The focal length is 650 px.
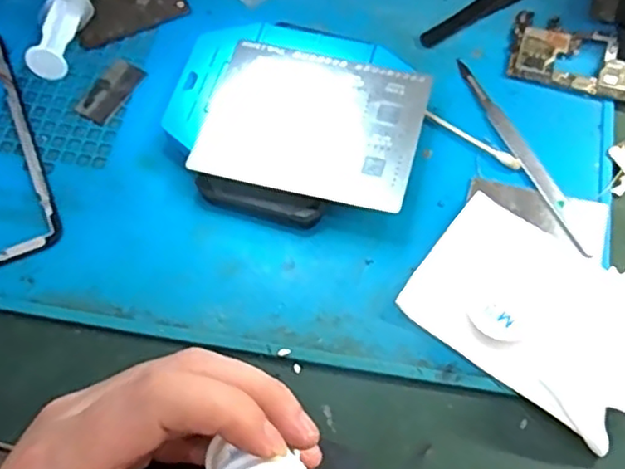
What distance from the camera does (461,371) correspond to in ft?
0.910

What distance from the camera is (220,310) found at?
30.0 cm

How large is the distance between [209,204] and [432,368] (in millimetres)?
133

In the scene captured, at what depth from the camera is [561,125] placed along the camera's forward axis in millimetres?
336

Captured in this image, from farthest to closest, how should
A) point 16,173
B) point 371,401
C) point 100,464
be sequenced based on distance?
1. point 16,173
2. point 371,401
3. point 100,464

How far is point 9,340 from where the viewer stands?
0.304m

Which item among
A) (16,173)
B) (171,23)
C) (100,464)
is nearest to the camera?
(100,464)

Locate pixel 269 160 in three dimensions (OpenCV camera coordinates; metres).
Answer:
(-0.019, -0.033, 0.310)

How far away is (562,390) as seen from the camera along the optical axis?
0.867 ft

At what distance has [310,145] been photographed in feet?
1.026

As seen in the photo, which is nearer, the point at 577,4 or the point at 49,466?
the point at 49,466

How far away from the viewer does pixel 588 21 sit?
36.0cm

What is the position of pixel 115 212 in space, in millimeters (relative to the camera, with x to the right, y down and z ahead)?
(-94, -9, 330)

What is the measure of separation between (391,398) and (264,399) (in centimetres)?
7.4

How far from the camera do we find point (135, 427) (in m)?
0.201

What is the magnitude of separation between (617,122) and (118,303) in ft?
0.873

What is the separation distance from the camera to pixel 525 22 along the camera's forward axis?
36.3 centimetres

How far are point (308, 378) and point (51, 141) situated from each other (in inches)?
7.18

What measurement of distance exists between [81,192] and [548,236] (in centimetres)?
22.8

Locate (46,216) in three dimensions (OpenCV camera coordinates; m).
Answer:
(-0.125, -0.007, 0.326)

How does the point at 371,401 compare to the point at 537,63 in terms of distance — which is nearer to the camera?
the point at 371,401

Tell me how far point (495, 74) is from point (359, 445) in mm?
211
